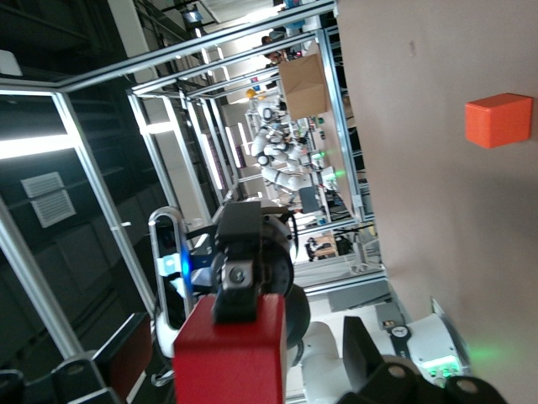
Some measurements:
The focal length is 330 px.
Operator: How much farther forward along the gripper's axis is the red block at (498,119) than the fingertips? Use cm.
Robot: Something like 22.4 centimetres.
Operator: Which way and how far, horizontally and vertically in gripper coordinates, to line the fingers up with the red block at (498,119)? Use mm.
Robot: Move 276 millimetres right and 131 millimetres up.
